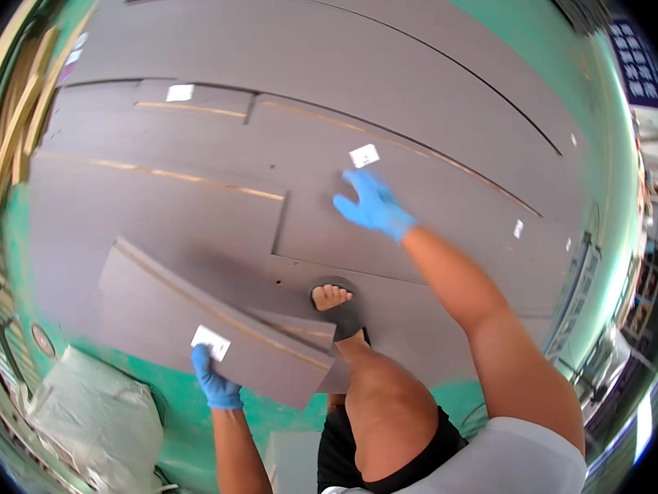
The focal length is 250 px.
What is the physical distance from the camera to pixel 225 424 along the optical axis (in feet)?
1.10

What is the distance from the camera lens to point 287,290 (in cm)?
58.1

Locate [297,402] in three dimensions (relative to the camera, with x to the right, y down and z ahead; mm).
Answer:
(-55, 283, 393)

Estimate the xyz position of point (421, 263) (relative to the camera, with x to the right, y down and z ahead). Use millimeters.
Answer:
(151, 28, 393)

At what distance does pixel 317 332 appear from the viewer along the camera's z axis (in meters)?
0.42

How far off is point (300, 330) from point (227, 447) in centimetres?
26.8

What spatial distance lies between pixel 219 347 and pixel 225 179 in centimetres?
34.7

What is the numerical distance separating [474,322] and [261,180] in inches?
19.10

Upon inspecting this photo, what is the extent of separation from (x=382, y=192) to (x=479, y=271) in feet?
0.73

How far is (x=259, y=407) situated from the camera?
3.864 feet

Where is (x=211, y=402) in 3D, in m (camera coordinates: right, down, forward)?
(-0.207, 0.281, 0.355)

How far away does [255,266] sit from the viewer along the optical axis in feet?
1.82

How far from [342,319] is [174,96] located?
2.202ft

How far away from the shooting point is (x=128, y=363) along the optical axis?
97.9cm

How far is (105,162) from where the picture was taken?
408mm

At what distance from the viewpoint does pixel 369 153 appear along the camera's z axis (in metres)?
0.56

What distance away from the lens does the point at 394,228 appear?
0.42 m
